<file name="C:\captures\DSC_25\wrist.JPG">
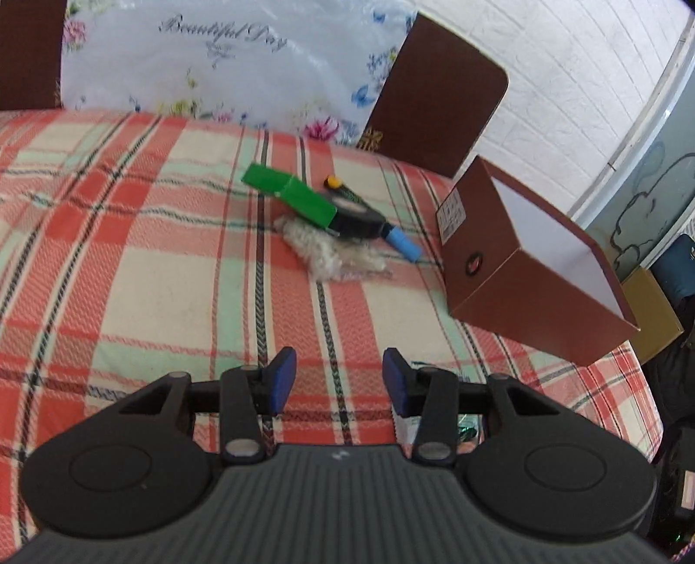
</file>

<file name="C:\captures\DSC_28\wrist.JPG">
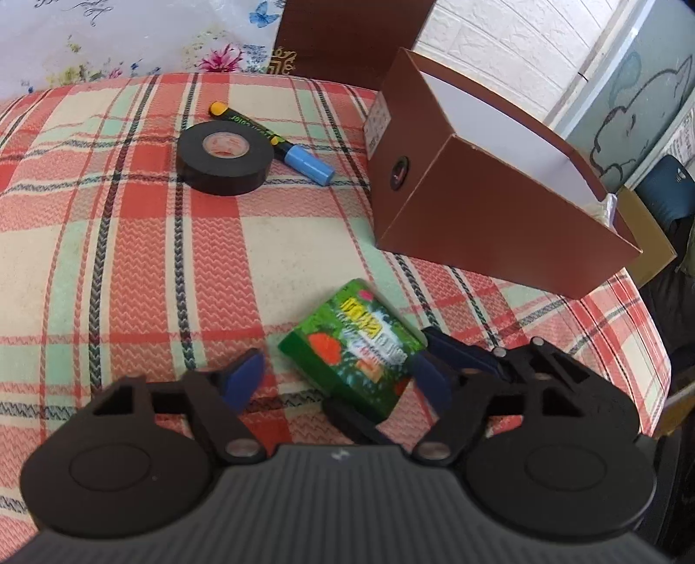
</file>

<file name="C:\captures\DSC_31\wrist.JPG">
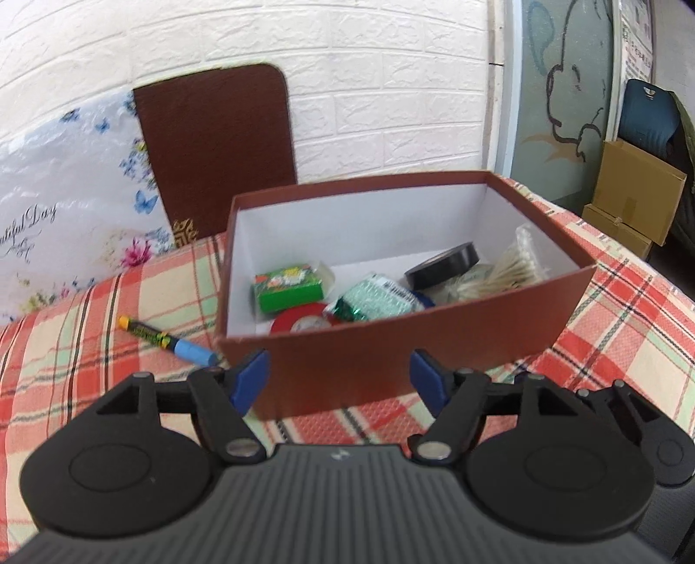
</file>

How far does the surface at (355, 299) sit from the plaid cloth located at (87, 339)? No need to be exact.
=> 29 cm.
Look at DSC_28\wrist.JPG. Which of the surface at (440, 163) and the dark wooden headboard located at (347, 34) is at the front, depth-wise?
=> The surface at (440, 163).
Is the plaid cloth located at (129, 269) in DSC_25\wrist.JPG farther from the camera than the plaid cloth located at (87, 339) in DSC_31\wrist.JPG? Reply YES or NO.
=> NO.
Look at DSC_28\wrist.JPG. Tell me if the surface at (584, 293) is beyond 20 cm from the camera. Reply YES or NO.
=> YES.
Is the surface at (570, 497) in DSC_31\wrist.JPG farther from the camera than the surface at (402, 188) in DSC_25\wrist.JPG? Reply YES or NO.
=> NO.
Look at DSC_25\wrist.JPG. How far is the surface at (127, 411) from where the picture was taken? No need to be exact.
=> 7 cm.
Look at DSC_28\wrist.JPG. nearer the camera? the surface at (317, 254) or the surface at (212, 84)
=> The surface at (317, 254).
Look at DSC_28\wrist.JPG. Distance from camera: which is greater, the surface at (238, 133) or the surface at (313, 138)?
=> The surface at (313, 138).
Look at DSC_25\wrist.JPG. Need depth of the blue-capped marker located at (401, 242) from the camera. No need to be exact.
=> 32 cm.
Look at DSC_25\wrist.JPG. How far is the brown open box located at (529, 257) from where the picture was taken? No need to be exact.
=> 23 cm.
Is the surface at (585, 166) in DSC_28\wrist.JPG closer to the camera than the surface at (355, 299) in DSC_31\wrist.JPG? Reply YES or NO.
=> NO.
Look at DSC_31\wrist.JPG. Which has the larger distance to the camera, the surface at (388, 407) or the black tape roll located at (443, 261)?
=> The black tape roll located at (443, 261).
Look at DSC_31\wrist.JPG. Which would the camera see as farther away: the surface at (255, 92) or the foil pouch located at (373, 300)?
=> The surface at (255, 92).
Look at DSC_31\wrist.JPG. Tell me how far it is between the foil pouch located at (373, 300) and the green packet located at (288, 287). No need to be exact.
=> 8 cm.
